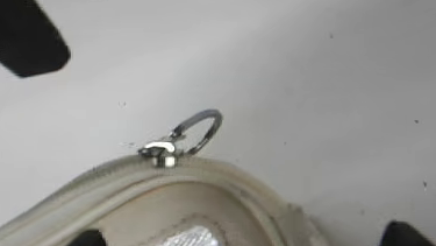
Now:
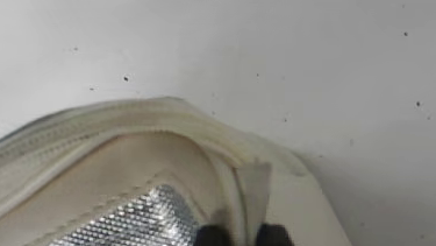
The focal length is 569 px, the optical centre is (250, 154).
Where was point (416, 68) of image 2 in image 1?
[425, 147]
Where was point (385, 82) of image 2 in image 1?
[397, 157]
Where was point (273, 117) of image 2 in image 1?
[296, 180]
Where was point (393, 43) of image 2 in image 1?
[406, 125]
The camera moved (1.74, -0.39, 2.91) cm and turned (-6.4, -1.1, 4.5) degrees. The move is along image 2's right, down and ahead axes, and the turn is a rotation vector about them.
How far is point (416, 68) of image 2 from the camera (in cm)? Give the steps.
Match in image 1: (425, 147)
Lens distortion: small
Corrected for the turn = (425, 147) rotated by (6.4, 1.1, -4.5) degrees = (435, 68)
Disparity in x = 435 - 416 = 19 px
Pixels from centre = 435 - 250 = 185 px
Depth = (focal length × move right - pixels from centre × move ahead) / disparity = (569 × 1.74 - 185 × 2.91) / 19 = (990.06 - 538.35) / 19 = 451.71 / 19 = 23.8 cm
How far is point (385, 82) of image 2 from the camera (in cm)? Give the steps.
Match in image 1: (397, 157)
Lens distortion: small
Corrected for the turn = (397, 157) rotated by (6.4, 1.1, -4.5) degrees = (407, 81)
Disparity in x = 407 - 385 = 22 px
Pixels from centre = 407 - 250 = 157 px
Depth = (focal length × move right - pixels from centre × move ahead) / disparity = (569 × 1.74 - 157 × 2.91) / 22 = (990.06 - 456.87) / 22 = 533.19 / 22 = 24.2 cm
